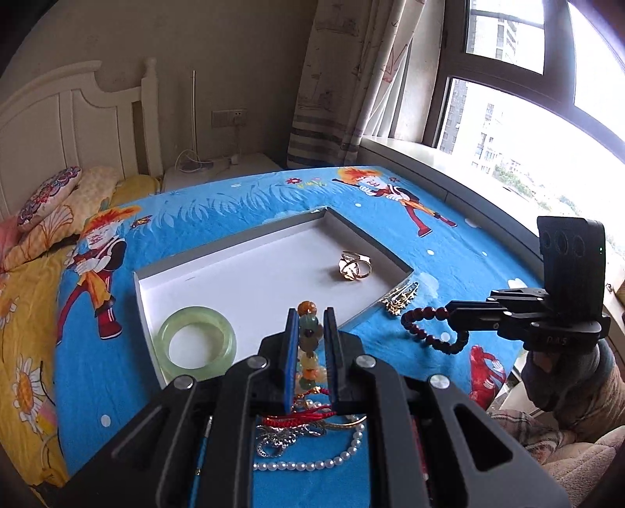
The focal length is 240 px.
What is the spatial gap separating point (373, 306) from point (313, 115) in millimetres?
906

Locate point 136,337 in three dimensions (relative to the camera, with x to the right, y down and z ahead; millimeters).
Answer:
(-183, 84, 193)

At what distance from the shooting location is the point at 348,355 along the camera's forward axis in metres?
0.085

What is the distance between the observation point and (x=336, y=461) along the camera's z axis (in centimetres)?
13.5

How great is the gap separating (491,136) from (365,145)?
57.9 cm

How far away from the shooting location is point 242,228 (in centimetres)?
35.8

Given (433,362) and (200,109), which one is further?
(200,109)

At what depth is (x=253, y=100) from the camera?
975mm

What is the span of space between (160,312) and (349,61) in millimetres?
999

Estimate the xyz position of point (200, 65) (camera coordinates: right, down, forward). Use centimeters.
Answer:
(-49.6, -85.8, 73.5)

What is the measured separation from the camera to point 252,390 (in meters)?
0.067

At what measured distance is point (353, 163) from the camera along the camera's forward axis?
0.818 metres

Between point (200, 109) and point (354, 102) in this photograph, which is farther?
point (200, 109)

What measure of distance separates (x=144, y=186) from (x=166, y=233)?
69.3 centimetres

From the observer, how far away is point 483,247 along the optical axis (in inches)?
16.09

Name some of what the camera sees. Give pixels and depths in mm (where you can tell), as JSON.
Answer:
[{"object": "shallow white box", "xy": [274, 235], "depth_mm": 331}, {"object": "pale green bangle", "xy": [197, 342]}]

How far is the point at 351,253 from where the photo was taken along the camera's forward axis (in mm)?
283

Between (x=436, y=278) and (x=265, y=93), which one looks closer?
(x=436, y=278)
